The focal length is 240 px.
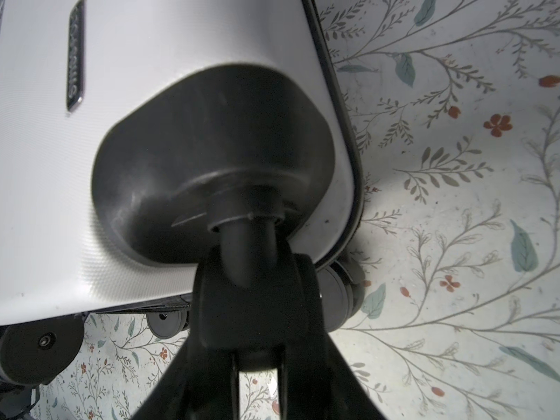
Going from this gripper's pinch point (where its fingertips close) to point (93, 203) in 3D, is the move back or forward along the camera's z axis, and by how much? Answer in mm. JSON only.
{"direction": "back", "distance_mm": 19}

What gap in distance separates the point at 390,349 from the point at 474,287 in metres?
0.082

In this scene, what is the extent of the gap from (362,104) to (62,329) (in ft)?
1.368

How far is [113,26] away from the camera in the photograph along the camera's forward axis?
77 millimetres

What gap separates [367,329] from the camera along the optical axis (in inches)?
8.93

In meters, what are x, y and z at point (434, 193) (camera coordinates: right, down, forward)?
(0.132, -0.014, 0.216)

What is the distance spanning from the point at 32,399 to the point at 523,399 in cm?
87.3

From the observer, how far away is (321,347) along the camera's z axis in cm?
7.0

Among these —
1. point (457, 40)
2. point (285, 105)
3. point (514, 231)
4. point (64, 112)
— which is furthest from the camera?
point (457, 40)

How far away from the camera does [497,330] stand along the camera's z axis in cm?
19.0

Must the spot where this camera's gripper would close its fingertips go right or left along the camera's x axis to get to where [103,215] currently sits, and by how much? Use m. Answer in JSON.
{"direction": "left", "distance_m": 0.050}

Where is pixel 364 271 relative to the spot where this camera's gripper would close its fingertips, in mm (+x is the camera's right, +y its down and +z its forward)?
(88, 6, 139)

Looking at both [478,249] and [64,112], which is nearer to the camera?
[64,112]

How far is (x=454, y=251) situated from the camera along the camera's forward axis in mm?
206

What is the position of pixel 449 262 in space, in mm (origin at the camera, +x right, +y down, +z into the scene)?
(137, 40, 206)

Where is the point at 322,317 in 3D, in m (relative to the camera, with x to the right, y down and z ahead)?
(0.012, 0.031, 0.074)

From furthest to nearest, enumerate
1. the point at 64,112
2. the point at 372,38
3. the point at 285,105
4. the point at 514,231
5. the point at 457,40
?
1. the point at 372,38
2. the point at 457,40
3. the point at 514,231
4. the point at 64,112
5. the point at 285,105

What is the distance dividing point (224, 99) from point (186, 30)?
0.022 metres

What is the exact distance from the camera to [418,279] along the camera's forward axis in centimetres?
21.4

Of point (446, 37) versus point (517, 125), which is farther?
point (446, 37)

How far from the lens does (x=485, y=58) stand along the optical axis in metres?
0.211

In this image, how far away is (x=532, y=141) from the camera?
0.633ft

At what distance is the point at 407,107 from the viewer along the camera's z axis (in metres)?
0.233

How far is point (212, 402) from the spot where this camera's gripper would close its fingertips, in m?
0.033

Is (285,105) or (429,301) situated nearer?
(285,105)

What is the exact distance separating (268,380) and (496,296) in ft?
0.728
